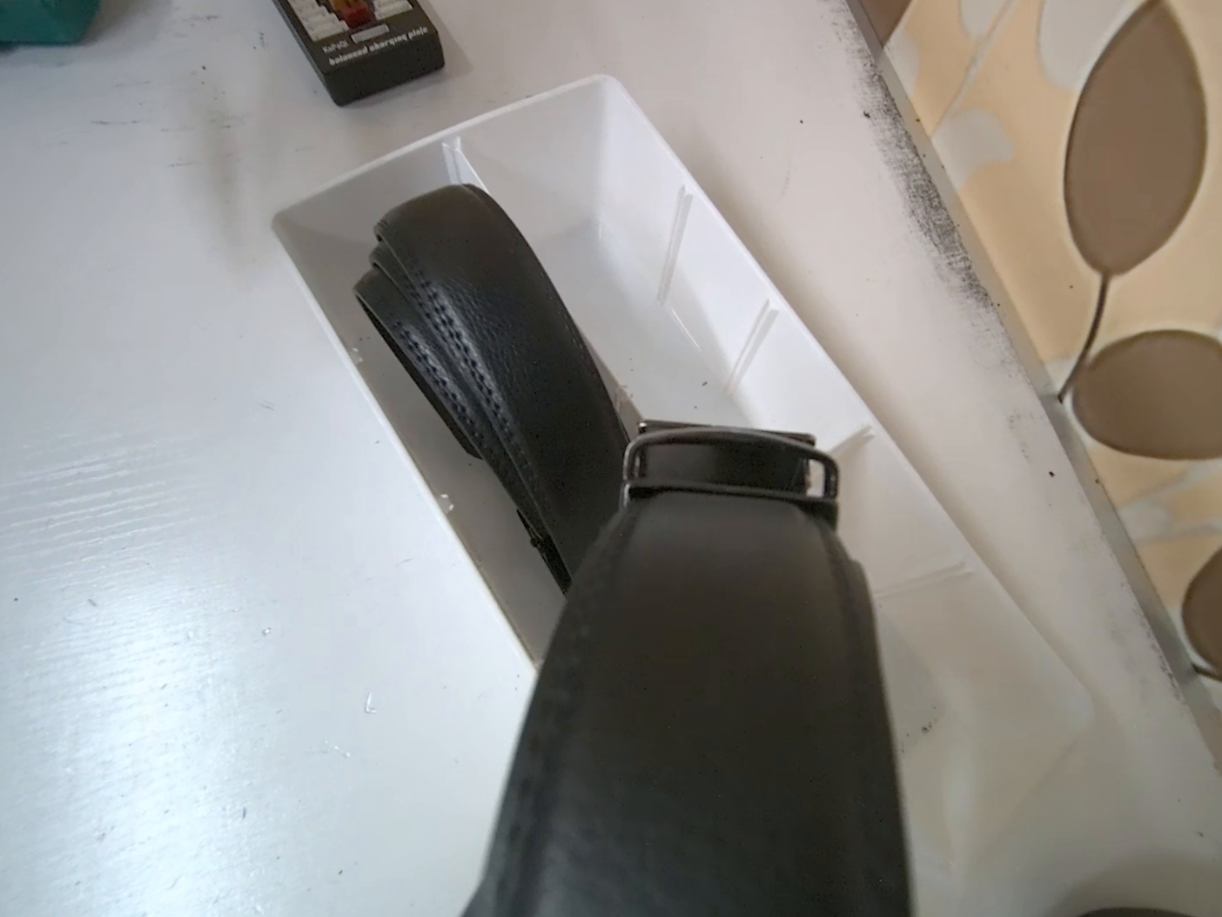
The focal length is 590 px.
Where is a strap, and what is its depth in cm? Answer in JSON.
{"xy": [459, 296], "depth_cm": 17.8}
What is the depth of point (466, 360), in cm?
17.9
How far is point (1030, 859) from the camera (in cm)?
27.8
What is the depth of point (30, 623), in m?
0.240
